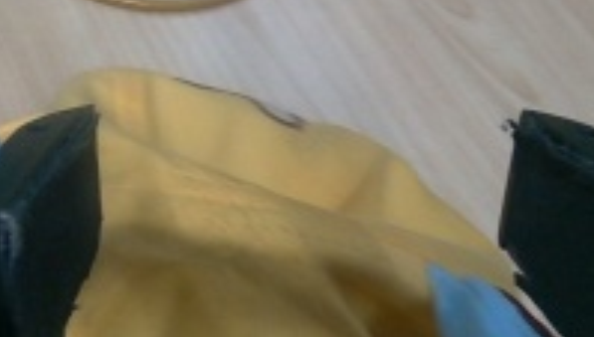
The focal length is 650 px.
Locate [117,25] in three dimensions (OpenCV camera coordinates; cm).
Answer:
(-7.9, -6.3, 27.5)

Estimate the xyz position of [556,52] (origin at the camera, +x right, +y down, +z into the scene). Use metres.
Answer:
(0.124, -0.057, 0.322)

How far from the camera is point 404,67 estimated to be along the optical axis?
300mm

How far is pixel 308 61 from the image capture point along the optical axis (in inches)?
11.41

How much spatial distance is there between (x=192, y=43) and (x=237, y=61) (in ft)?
0.070

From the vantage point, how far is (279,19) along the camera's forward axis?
0.294 meters

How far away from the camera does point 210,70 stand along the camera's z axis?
0.278m

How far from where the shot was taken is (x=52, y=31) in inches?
10.54

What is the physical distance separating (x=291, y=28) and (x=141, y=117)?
0.092 m

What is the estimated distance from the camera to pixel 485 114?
0.986ft

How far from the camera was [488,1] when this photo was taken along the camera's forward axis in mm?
324

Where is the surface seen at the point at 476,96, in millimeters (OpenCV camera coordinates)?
(81, -33, 303)

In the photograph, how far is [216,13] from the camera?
28.8 centimetres

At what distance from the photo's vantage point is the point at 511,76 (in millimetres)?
311
